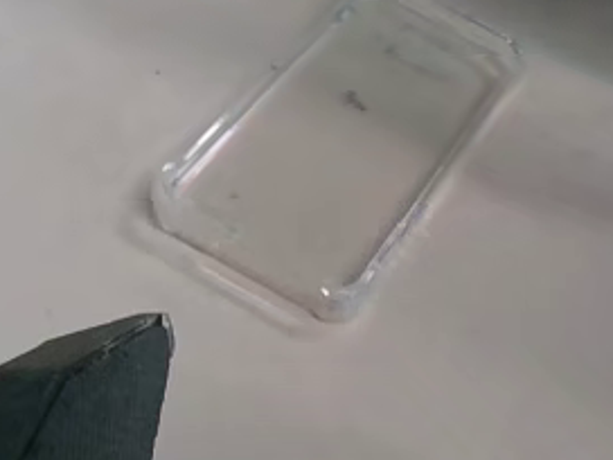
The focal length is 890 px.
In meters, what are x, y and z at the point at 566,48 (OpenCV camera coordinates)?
(0.088, -0.062, 0.299)

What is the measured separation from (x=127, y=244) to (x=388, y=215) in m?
0.07

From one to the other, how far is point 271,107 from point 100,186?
56mm

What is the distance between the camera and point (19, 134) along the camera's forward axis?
23.8 centimetres

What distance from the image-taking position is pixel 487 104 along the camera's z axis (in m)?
0.28

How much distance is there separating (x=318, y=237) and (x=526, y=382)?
0.07 m

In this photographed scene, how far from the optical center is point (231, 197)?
236 mm

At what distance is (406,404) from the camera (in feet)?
0.67

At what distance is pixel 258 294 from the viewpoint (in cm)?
21.8

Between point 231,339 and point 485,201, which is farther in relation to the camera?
point 485,201

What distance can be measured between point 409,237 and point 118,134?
0.08 metres

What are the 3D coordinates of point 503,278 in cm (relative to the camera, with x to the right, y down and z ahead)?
(5.3, 1.3, 23.2)

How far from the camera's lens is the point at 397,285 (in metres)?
0.23

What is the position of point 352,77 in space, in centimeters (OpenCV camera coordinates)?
(1.5, -4.6, 27.3)

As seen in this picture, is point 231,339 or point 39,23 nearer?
point 231,339

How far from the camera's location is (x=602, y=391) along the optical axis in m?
0.21

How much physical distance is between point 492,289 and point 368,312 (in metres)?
0.04

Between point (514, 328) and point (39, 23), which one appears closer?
point (514, 328)

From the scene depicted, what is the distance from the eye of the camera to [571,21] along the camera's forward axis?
30.9 cm

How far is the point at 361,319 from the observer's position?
21.8 cm

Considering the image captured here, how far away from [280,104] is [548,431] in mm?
120
